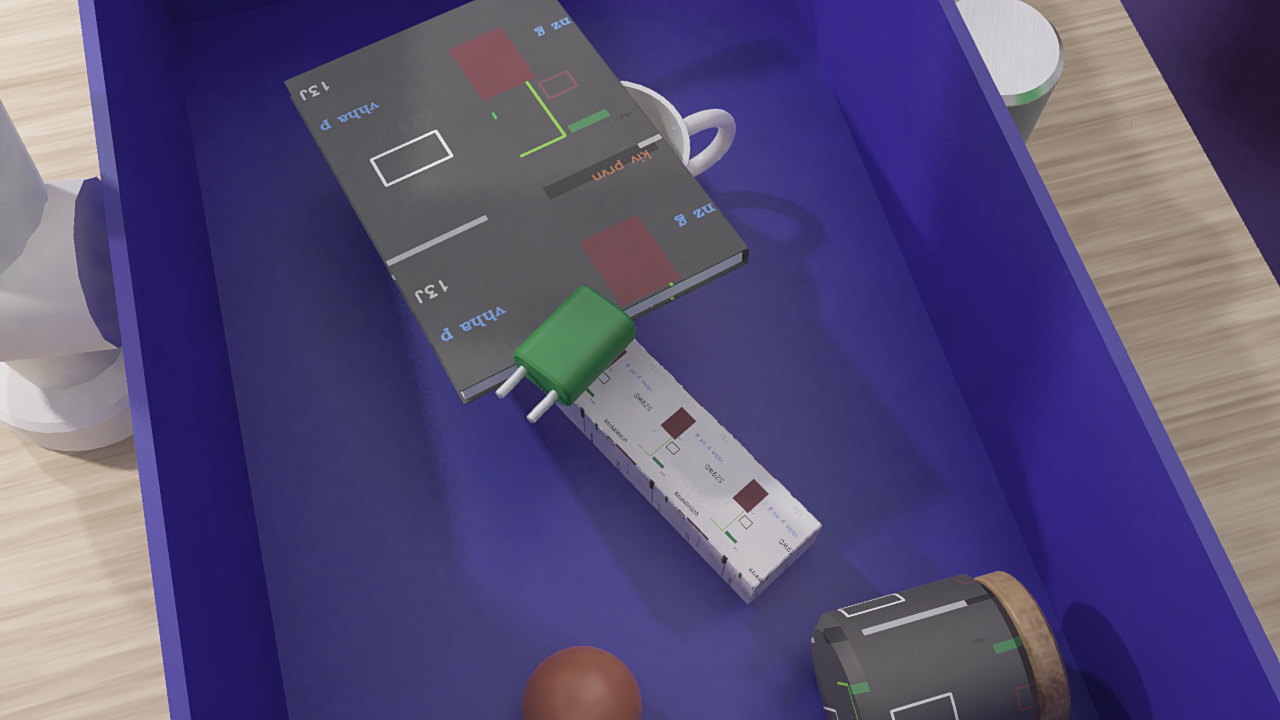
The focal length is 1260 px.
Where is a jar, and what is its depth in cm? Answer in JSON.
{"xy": [942, 655], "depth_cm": 55.0}
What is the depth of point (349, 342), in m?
0.704
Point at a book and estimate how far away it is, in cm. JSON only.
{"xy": [508, 180], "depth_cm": 63.6}
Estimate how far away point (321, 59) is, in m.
0.785
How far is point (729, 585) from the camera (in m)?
0.648
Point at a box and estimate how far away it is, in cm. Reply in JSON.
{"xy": [694, 472], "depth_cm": 63.8}
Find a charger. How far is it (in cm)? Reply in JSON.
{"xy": [571, 349], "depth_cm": 55.8}
